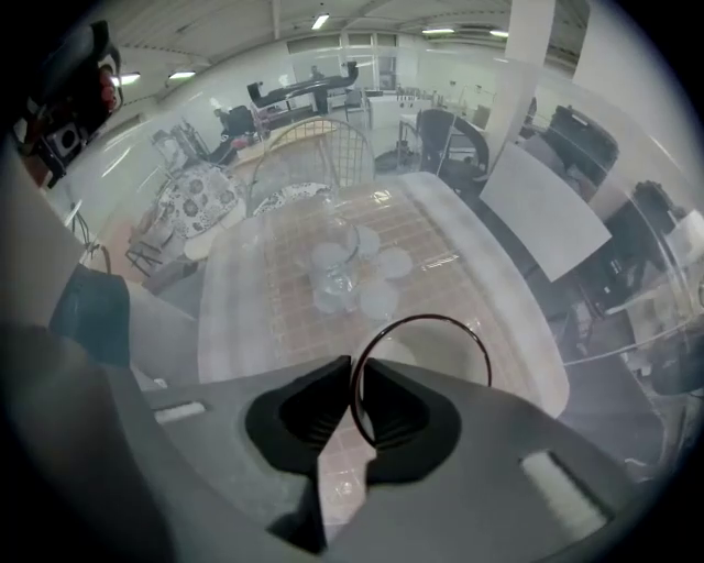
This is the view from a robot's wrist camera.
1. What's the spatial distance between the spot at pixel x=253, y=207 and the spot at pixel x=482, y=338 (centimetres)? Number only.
97.8
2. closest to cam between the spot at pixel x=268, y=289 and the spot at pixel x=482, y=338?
spot at pixel x=482, y=338
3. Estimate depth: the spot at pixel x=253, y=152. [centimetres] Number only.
112.4
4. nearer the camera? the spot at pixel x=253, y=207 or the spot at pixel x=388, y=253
spot at pixel x=388, y=253
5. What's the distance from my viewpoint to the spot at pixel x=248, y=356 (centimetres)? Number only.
23.1
